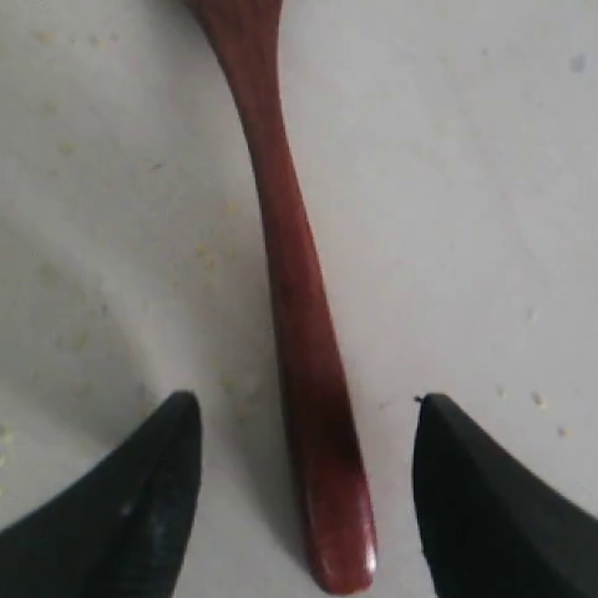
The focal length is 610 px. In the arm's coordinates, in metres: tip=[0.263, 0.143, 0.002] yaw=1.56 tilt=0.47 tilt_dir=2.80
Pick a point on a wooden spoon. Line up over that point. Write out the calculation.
Wooden spoon: pixel (239, 28)
Spot straight below the gripper: (306, 431)
Error right in the picture ≈ -0.016 m
Error up in the picture ≈ 0.084 m
Picture right, in the arm's axes = (cos(yaw), sin(yaw)) = (cos(1.56), sin(1.56)) = (0.011, 1.000)
Picture up, in the arm's axes = (-sin(yaw), cos(yaw)) = (-1.000, 0.011)
Move = error right × picture right + error up × picture up = -0.016 × (0.011, 1.000) + 0.084 × (-1.000, 0.011) = (-0.084, -0.015) m
Target = tip + move = (0.263, 0.143) + (-0.084, -0.015) = (0.179, 0.128) m
Distance to move = √((-0.084)² + (-0.015)²) = 0.085 m
Lined up already (within 0.02 m)? 0.085 ≥ 0.02, so no
